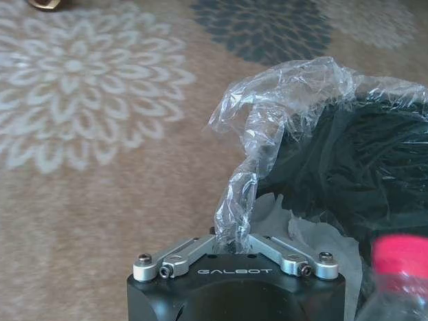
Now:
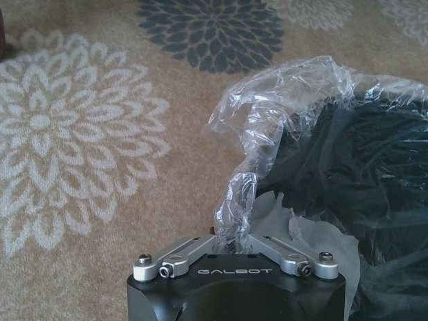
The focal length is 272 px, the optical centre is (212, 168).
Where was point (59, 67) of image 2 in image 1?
[106, 25]
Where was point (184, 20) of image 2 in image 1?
[233, 9]
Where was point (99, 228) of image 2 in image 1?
[94, 168]
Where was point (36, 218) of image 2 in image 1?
[43, 143]
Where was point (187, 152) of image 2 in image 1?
[198, 124]
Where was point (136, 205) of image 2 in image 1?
[134, 157]
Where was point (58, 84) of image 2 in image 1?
[100, 38]
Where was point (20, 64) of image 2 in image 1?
[74, 16]
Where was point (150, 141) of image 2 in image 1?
[166, 106]
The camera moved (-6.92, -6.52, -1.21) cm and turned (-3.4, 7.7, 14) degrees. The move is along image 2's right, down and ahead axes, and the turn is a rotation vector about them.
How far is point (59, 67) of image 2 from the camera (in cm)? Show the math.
Same point in image 1: (106, 25)
Lens distortion: small
Corrected for the turn = (106, 25) rotated by (3.4, -7.7, -14) degrees = (19, 30)
Disparity in x = 19 − 59 = -40 px
Pixels from centre = 19 − 212 = -193 px
Depth = (focal length × move right − pixels from centre × move ahead) ÷ disparity = (272 × (-6.92) − (-193) × (-1.21)) ÷ (-40) = (-1882.24 − 233.53) ÷ (-40) = -2115.77 ÷ (-40) = 52.9 cm
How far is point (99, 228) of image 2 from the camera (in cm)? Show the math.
Same point in image 1: (94, 168)
Lens distortion: small
Corrected for the turn = (94, 168) rotated by (3.4, -7.7, -14) degrees = (50, 187)
Disparity in x = 50 − 99 = -49 px
Pixels from centre = 50 − 212 = -162 px
Depth = (focal length × move right − pixels from centre × move ahead) ÷ disparity = (272 × (-6.92) − (-162) × (-1.21)) ÷ (-49) = (-1882.24 − 196.02) ÷ (-49) = -2078.26 ÷ (-49) = 42.4 cm
